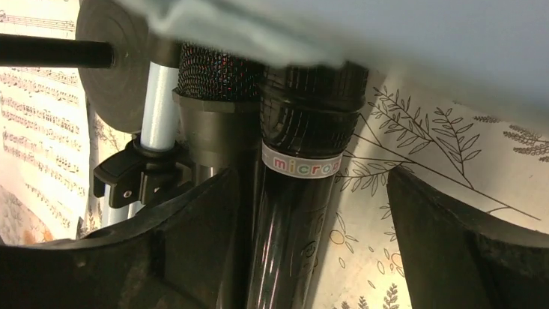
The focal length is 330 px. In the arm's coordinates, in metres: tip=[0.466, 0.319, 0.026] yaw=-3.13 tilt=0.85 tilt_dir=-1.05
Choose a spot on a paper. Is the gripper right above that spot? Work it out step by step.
Paper: at (42, 144)
Going straight down, the gripper lands at: (313, 173)
Gap right in the image ≈ -0.327 m
Gap up in the image ≈ -0.018 m, after correcting for the viewing angle (in raw pixels, the point is above the landing spot)
Image right, in the arm's axes = (cos(yaw), sin(yaw)) = (cos(-3.13), sin(-3.13)) = (-1.000, -0.012)
Image up, in the arm's axes = (-sin(yaw), cos(yaw)) = (0.012, -1.000)
Move = gap right × image right + gap up × image up = -0.327 × (-1.000, -0.012) + (-0.018) × (0.012, -1.000) = (0.327, 0.022) m
New position = tip + move = (0.466, 0.319) + (0.327, 0.022) = (0.793, 0.341) m
Length of the move = √(0.327² + 0.022²) = 0.328 m
Lined up (within 0.02 m)? 0.328 ≥ 0.02, so no
